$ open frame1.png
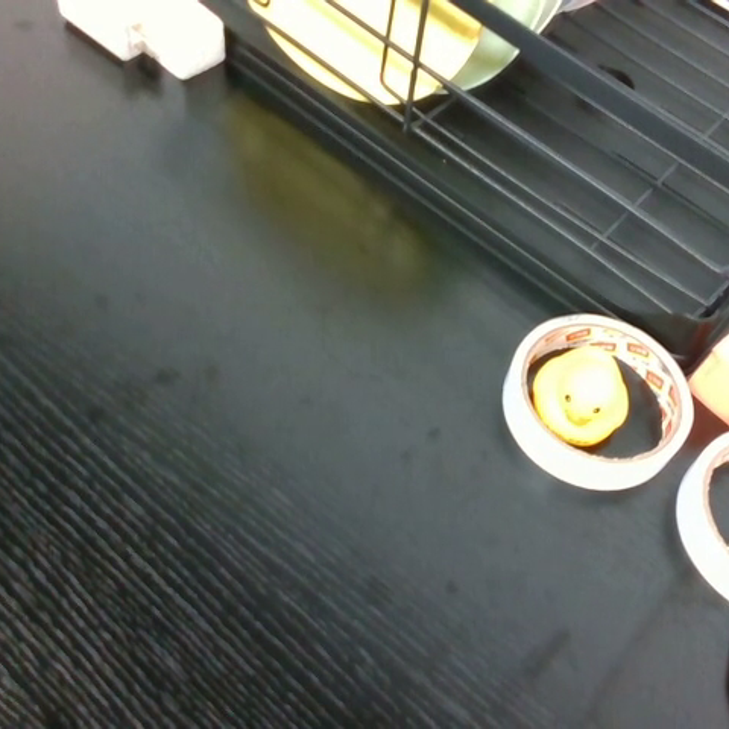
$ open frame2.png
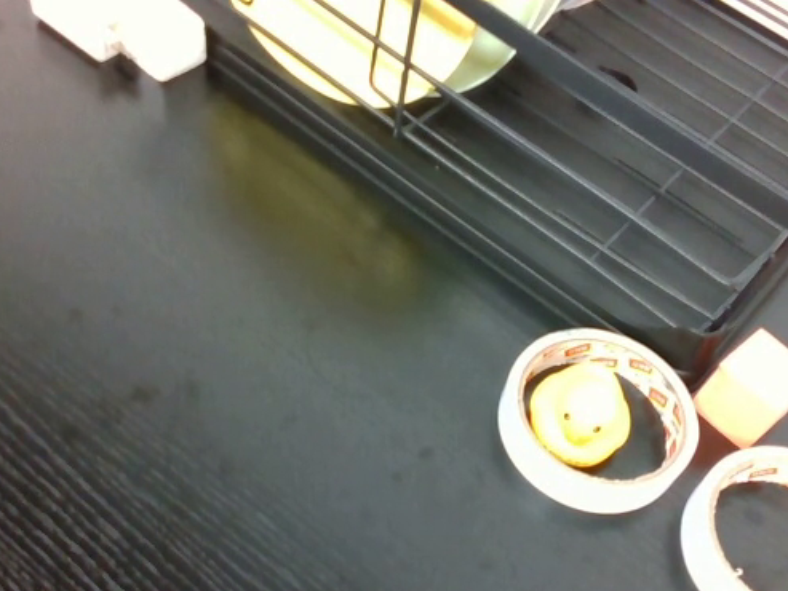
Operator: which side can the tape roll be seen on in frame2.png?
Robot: right
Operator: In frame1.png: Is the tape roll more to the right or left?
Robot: right
